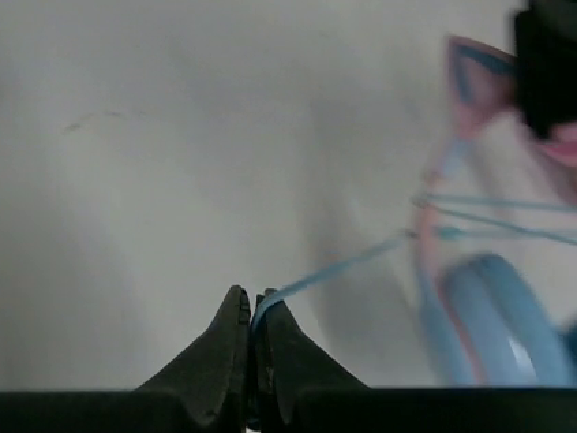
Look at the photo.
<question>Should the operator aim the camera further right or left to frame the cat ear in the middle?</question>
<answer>Right.</answer>
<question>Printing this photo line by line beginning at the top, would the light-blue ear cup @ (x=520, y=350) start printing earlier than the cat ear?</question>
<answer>No.</answer>
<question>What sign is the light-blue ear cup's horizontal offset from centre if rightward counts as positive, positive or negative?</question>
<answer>Positive.</answer>
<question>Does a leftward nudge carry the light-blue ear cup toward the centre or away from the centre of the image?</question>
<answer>Toward the centre.</answer>
